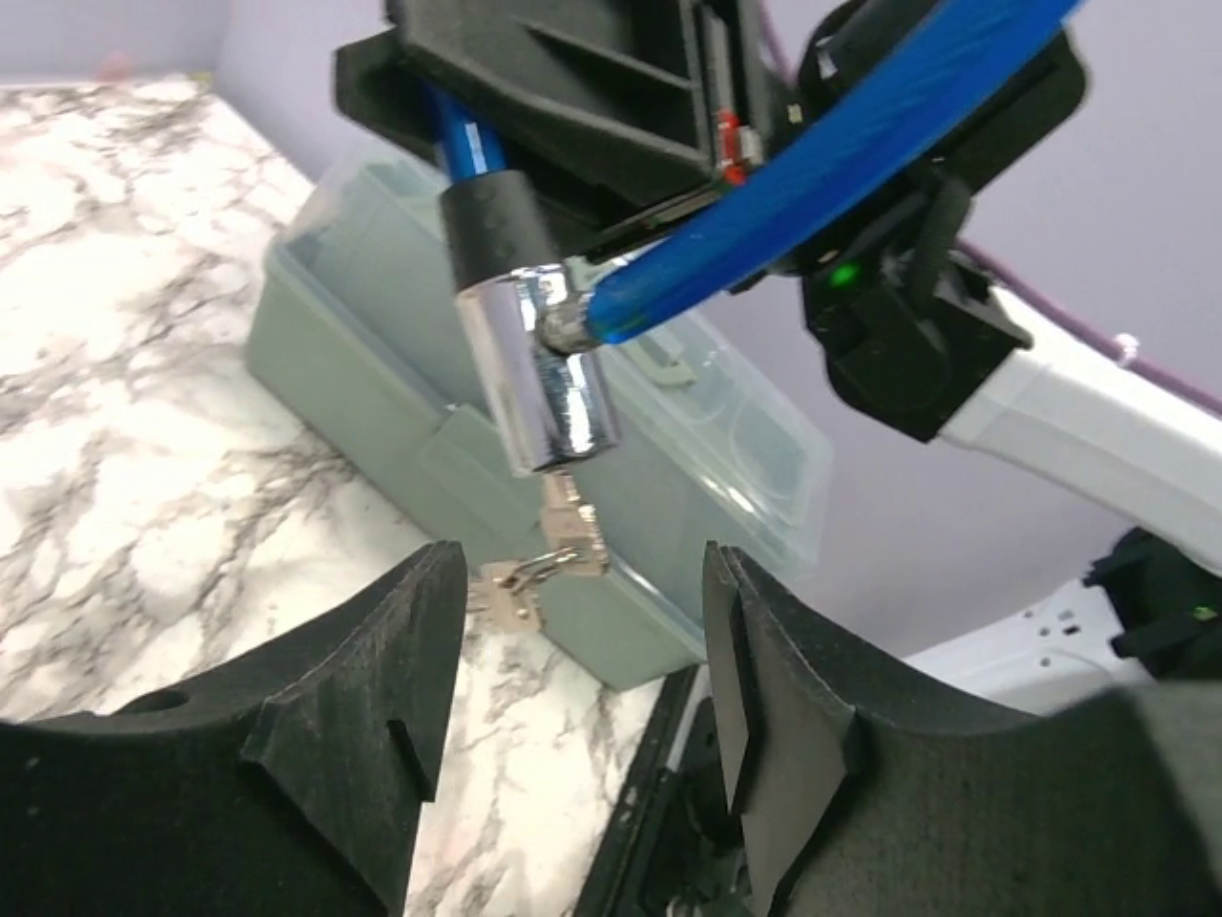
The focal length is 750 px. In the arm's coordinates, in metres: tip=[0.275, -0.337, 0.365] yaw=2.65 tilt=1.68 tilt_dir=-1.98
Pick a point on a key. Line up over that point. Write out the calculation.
Key: pixel (566, 518)
Where the gripper would land: (570, 574)
Gap right in the picture ≈ -0.005 m
Gap up in the picture ≈ 0.010 m
Picture right, in the arm's axes = (cos(yaw), sin(yaw)) = (cos(2.65), sin(2.65)) = (-0.882, 0.472)
Picture up, in the arm's axes = (-sin(yaw), cos(yaw)) = (-0.472, -0.882)
Move = gap right · picture right + gap up · picture up = -0.005 · (-0.882, 0.472) + 0.010 · (-0.472, -0.882) = (0.000, -0.011) m
New position = tip + move = (0.275, -0.337) + (0.000, -0.011) = (0.275, -0.348) m
Distance to move = √(0.000² + (-0.011)²) = 0.011 m
Lined up already (within 0.02 m)? 0.011 < 0.02, so yes
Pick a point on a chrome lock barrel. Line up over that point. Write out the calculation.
Chrome lock barrel: pixel (541, 365)
Where the gripper would land: (570, 574)
Gap right in the picture ≈ -0.025 m
Gap up in the picture ≈ 0.022 m
Picture right, in the arm's axes = (cos(yaw), sin(yaw)) = (cos(2.65), sin(2.65)) = (-0.882, 0.472)
Picture up, in the arm's axes = (-sin(yaw), cos(yaw)) = (-0.472, -0.882)
Move = gap right · picture right + gap up · picture up = -0.025 · (-0.882, 0.472) + 0.022 · (-0.472, -0.882) = (0.012, -0.031) m
New position = tip + move = (0.275, -0.337) + (0.012, -0.031) = (0.287, -0.368) m
Distance to move = √(0.012² + (-0.031)²) = 0.033 m
Lined up already (within 0.02 m)? 0.033 ≥ 0.02, so no
